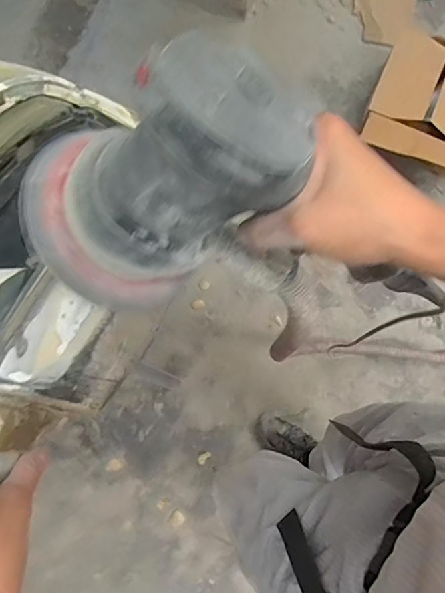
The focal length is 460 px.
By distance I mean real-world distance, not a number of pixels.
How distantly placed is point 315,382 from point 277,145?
1210 mm

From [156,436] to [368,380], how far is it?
65.1 centimetres

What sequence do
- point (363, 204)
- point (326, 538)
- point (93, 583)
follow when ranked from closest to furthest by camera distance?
1. point (363, 204)
2. point (326, 538)
3. point (93, 583)

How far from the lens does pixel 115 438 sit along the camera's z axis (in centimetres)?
134.8

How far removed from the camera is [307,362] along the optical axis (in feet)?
4.467

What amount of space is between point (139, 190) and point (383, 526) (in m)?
0.375

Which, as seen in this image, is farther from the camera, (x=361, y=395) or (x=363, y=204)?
(x=361, y=395)

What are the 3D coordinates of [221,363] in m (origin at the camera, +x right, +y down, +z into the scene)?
(-0.003, 0.198, 1.363)

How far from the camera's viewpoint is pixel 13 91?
483mm

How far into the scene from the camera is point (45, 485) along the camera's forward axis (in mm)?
1292

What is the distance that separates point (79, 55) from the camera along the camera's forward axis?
1.594m

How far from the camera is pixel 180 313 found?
1.359m

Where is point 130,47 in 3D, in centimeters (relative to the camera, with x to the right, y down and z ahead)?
(-33.4, -90.5, 167.9)

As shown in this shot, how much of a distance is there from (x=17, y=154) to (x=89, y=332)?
230mm

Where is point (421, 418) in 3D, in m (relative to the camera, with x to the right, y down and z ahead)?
(0.248, 0.152, 0.574)

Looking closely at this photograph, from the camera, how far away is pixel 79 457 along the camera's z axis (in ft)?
4.369

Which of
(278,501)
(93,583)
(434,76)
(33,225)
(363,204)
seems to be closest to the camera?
(363,204)

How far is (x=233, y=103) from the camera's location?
0.214 metres

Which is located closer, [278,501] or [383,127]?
[278,501]

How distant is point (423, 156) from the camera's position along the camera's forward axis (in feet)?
4.313

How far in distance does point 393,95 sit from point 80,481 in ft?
5.085

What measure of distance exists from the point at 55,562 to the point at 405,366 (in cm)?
113.5

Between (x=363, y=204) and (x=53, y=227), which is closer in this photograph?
(x=363, y=204)
